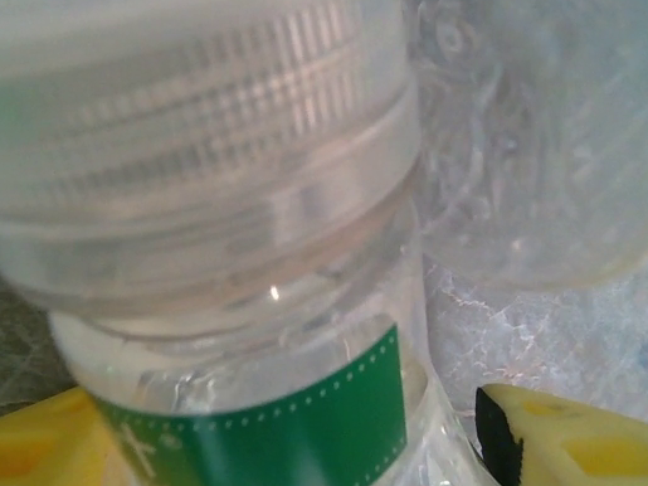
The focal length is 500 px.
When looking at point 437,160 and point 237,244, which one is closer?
point 237,244

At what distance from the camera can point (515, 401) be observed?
81mm

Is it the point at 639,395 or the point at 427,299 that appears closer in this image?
the point at 427,299

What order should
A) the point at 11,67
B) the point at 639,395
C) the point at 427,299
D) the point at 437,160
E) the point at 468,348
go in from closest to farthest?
the point at 11,67
the point at 437,160
the point at 427,299
the point at 468,348
the point at 639,395

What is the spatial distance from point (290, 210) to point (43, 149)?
0.120 ft

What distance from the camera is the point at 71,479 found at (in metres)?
0.064

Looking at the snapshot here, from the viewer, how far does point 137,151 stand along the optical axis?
0.067 metres

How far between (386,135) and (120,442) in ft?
0.237

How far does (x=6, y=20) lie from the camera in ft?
0.195

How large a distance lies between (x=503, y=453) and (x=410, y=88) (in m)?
0.068

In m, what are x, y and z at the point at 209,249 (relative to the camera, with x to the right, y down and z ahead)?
(-0.017, 0.001, 0.074)

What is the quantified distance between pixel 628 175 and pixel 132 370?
15.9 centimetres

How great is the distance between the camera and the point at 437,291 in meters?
0.133

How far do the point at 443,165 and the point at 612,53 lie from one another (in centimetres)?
5.8

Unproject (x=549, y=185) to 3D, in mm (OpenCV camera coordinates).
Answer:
(63, -16, 138)

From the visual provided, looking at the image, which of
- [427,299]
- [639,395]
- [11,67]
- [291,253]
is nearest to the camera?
[11,67]

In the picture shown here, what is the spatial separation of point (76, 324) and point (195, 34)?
47 mm

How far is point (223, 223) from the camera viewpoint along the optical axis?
74 millimetres

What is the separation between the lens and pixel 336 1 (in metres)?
0.080

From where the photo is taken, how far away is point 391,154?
104 millimetres

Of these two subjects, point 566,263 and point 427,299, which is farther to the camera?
point 566,263

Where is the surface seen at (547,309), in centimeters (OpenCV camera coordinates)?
(7.7, 2.3, 17.3)

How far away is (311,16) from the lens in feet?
0.253
